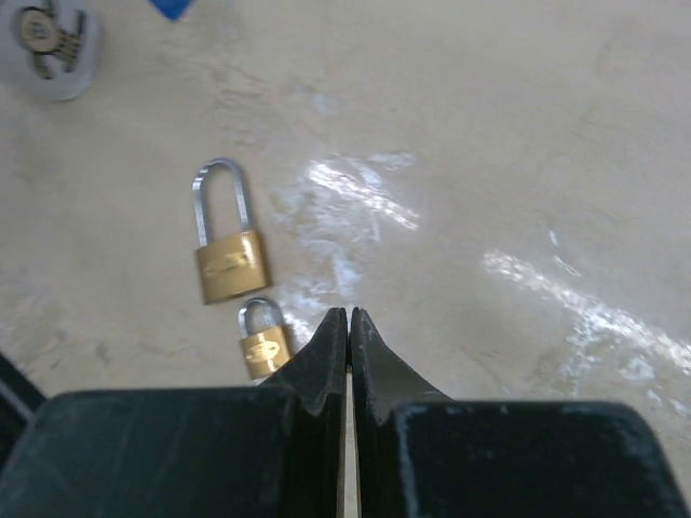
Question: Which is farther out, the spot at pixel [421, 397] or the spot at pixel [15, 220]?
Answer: The spot at pixel [15, 220].

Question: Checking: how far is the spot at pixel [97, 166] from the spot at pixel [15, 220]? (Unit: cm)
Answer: 11.9 centimetres.

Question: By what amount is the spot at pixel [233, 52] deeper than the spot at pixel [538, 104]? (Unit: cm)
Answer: 8.7 centimetres.

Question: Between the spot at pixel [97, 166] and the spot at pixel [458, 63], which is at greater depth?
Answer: The spot at pixel [97, 166].

